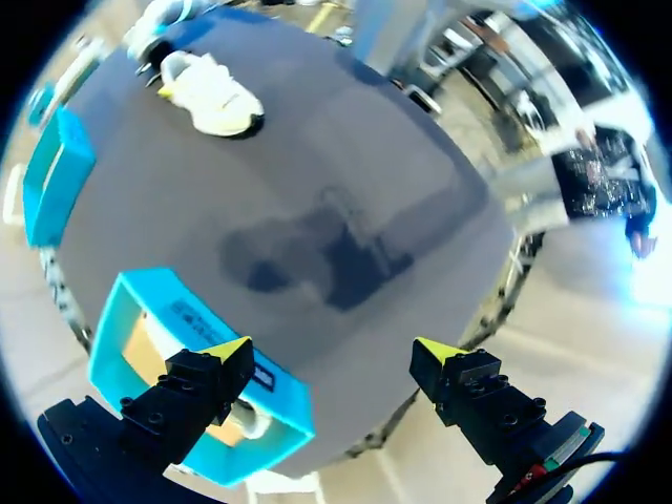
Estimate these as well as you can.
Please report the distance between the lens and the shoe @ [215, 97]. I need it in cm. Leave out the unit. 26.5
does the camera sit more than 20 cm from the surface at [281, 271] Yes.
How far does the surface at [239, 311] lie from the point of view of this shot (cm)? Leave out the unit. 36.6
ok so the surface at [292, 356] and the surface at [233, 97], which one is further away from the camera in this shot surface at [292, 356]
